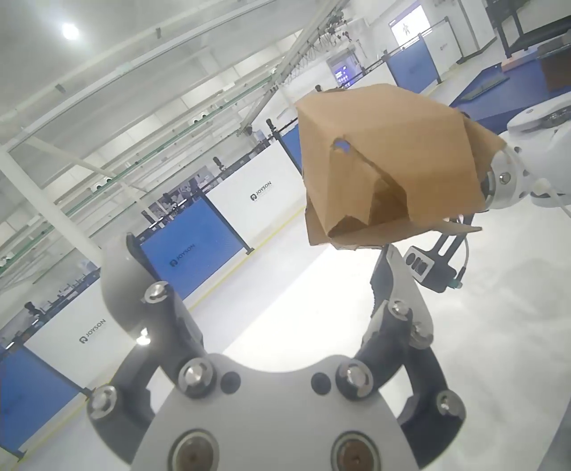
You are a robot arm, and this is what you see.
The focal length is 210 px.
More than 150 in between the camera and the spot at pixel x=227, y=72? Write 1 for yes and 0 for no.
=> 1
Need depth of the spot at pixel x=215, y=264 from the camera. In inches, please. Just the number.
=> 138.4
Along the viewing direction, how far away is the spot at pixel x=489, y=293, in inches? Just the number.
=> 13.0
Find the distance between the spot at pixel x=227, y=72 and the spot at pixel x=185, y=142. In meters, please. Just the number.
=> 1.950
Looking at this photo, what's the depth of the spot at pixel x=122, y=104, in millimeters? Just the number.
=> 4024
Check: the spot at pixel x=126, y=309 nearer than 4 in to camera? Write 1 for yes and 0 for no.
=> 1
